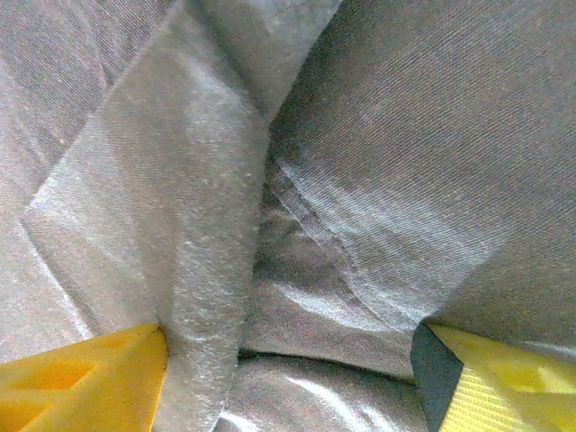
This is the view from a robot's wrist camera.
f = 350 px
Query: please estimate depth for the spot at pixel (233, 188)
Measure in cm.
Result: I'd say 8 cm.
Query: How far away from the viewer does the spot at pixel (167, 307) sit, in cm?
Result: 10 cm, roughly.
Query: Estimate depth: the spot at pixel (24, 69). Measure in cm.
Result: The camera is 11 cm from the spot at pixel (24, 69).
Query: Depth of the spot at pixel (112, 229) from the viewer, in cm?
Result: It's 11 cm away.
Query: Which is the more faraway one, the spot at pixel (468, 149) or the spot at pixel (48, 61)?
Result: the spot at pixel (48, 61)
